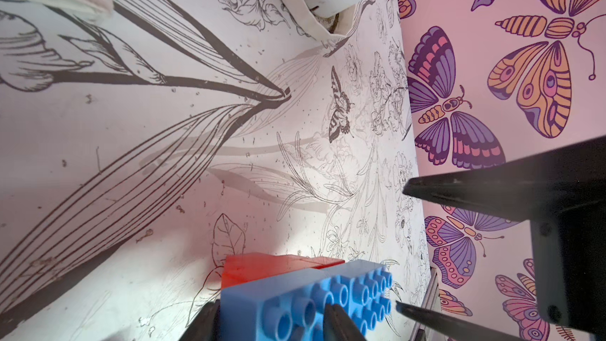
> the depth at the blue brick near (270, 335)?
75 mm
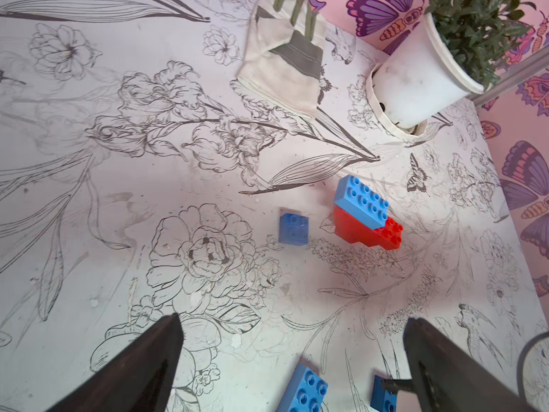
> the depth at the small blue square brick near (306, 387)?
237 mm
